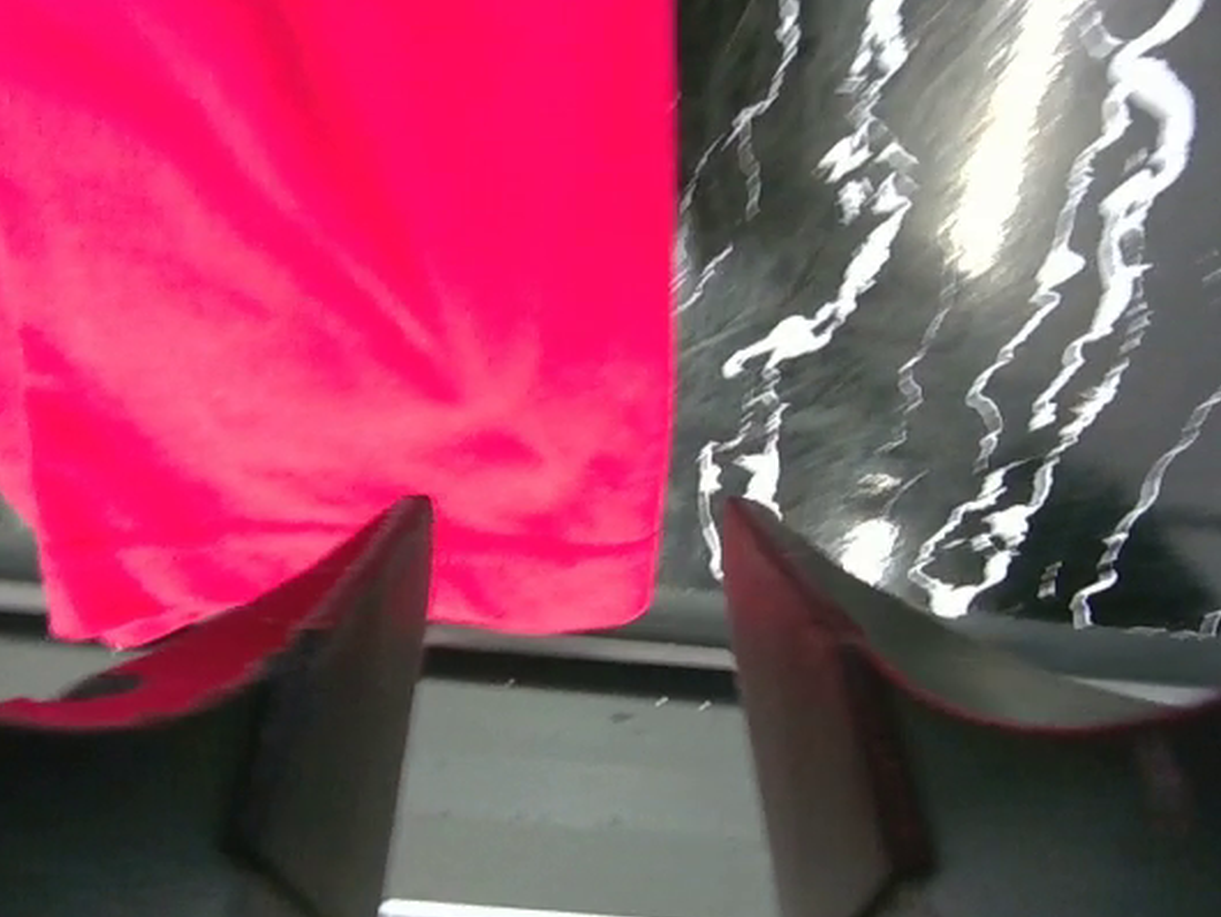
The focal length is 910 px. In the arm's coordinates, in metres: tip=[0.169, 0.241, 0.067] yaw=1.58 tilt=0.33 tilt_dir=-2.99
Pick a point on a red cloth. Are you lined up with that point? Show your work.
Red cloth: pixel (256, 157)
Where the gripper would land: (589, 358)
Offset right in the picture ≈ -0.065 m
Offset up in the picture ≈ 0.045 m
Picture right, in the arm's axes = (cos(yaw), sin(yaw)) = (cos(1.58), sin(1.58)) = (-0.009, 1.000)
Picture up, in the arm's axes = (-sin(yaw), cos(yaw)) = (-1.000, -0.009)
Move = offset right × picture right + offset up × picture up = -0.065 × (-0.009, 1.000) + 0.045 × (-1.000, -0.009) = (-0.044, -0.065) m
Target = tip + move = (0.169, 0.241) + (-0.044, -0.065) = (0.125, 0.176) m
Distance to move = √((-0.044)² + (-0.065)²) = 0.078 m
Lined up (within 0.02 m)? 0.078 ≥ 0.02, so no
